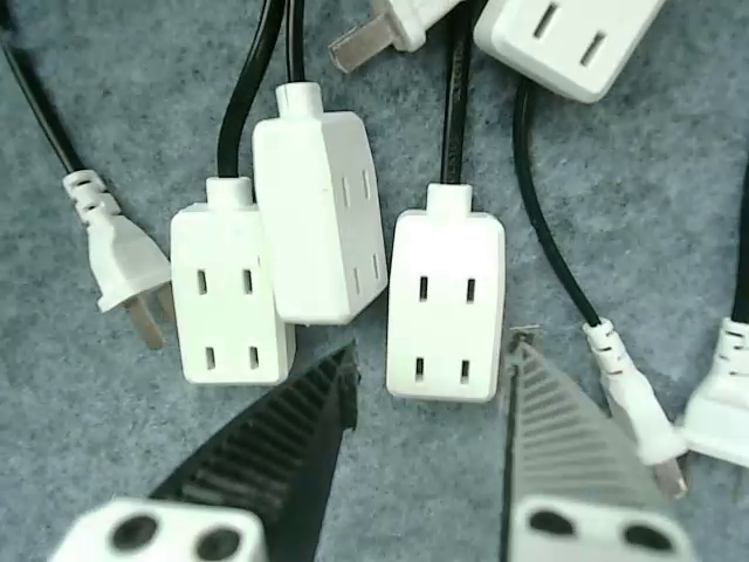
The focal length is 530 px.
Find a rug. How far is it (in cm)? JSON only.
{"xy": [94, 444], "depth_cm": 18.3}
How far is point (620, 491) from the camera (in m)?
0.08
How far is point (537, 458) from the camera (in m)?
0.09
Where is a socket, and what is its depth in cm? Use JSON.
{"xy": [445, 293], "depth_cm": 13.5}
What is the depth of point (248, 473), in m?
0.09
